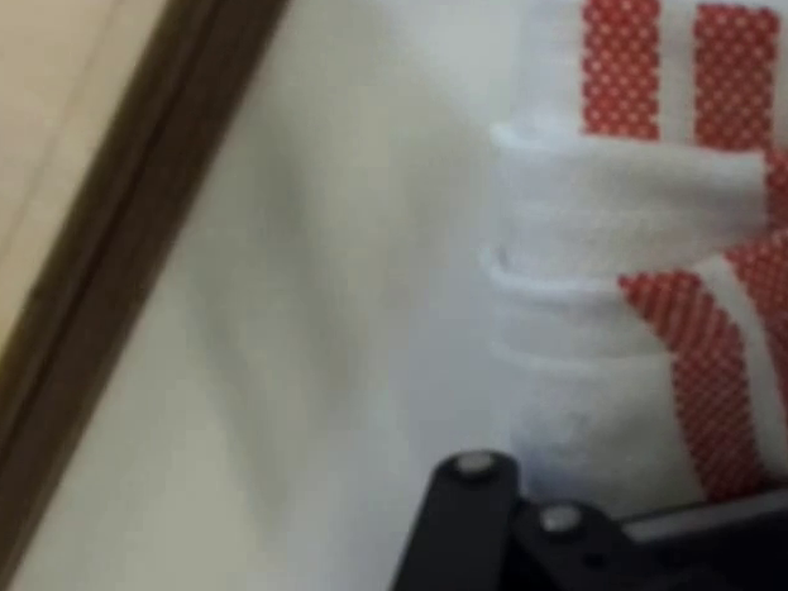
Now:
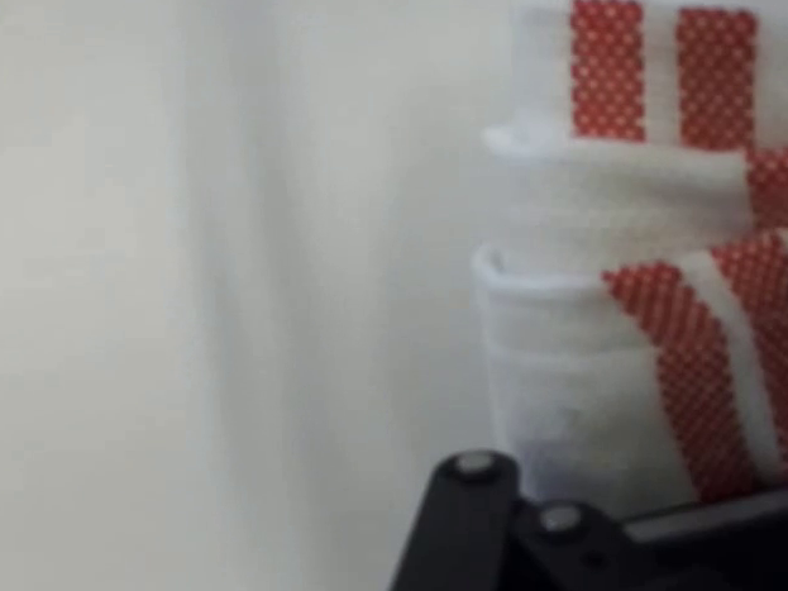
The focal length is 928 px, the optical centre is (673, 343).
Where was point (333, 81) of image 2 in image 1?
hidden
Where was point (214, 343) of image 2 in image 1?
out of view
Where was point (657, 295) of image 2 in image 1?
moved
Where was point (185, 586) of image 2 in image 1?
out of view
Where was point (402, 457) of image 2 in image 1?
out of view
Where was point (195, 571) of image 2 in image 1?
out of view
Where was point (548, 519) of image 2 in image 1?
on the gripper
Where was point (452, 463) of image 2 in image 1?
on the gripper
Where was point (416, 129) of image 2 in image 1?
out of view
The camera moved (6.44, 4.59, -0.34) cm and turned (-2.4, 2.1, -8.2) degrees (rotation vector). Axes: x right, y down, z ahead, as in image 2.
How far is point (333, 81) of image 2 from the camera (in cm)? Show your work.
Same point in image 1: hidden, so can't triangulate
Depth ≈ 16.7 cm
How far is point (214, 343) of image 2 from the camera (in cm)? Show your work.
Same point in image 1: out of view, so can't triangulate
Depth ≈ 17.4 cm
